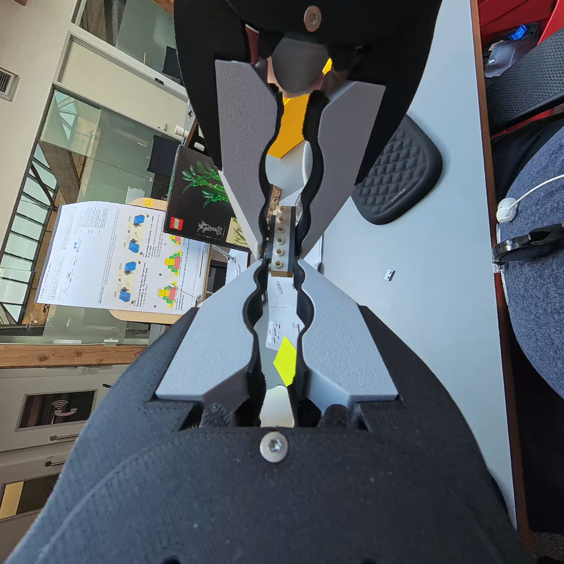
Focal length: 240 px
Give me the depth of the point at [2, 35]. A rough figure will do. Answer in a sentence.
Answer:
From the lens, the point at [2, 35] is about 3.3 m away.
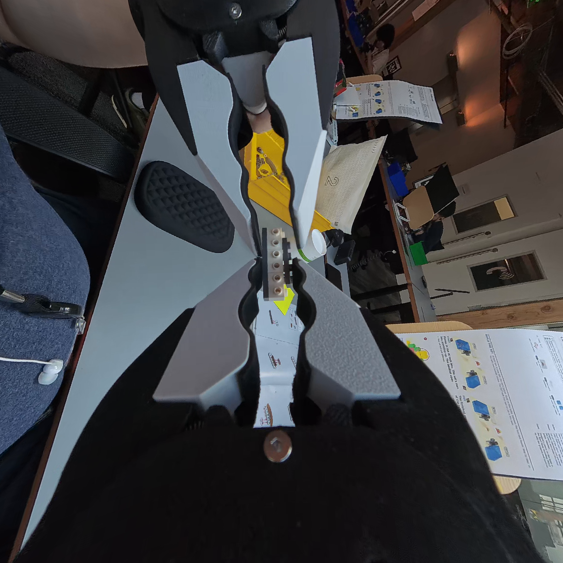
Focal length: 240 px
Give me the depth of the point at [398, 135]. A rough figure will do. Answer in a sentence.
Answer:
From the lens, the point at [398, 135] is about 3.1 m away.
